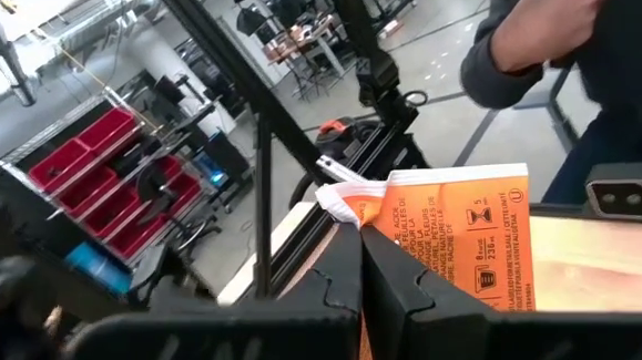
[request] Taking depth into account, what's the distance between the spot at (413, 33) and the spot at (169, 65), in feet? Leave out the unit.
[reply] 9.8
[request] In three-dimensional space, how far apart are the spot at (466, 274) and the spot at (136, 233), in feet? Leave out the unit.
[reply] 13.2
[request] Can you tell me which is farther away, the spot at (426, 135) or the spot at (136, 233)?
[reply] spot at (136, 233)
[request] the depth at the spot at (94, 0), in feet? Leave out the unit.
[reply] 13.3
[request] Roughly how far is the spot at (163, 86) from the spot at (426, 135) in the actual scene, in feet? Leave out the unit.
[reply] 9.2
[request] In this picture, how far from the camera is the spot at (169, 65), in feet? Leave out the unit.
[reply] 14.1
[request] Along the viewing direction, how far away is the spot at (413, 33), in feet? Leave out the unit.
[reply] 14.3
